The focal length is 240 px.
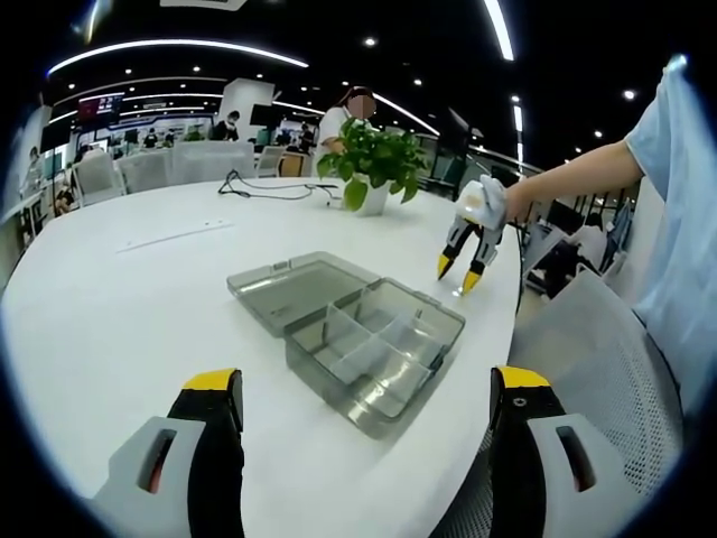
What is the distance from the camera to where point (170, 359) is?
15.6cm

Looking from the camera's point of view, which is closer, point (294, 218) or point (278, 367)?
point (278, 367)

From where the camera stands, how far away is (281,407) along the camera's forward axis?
0.159 metres

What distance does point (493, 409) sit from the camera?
0.261ft

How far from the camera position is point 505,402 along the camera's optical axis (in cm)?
6.9

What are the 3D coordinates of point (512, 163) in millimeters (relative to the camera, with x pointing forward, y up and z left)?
(4148, 2340, -3310)

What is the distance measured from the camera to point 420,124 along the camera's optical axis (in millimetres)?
4550

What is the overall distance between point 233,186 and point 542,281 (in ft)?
10.427

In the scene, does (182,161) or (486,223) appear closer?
(486,223)

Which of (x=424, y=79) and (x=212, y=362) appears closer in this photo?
(x=212, y=362)

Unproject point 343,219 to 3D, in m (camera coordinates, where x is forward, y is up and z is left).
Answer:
(0.651, 0.136, 0.059)

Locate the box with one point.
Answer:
(376, 335)

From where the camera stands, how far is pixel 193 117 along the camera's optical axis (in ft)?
11.184

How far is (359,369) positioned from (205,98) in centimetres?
621.5

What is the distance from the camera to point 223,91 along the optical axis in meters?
3.417

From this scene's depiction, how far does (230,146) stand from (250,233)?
33.43 inches

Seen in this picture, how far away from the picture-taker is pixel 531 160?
385.6cm

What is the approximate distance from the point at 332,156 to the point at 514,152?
5266mm
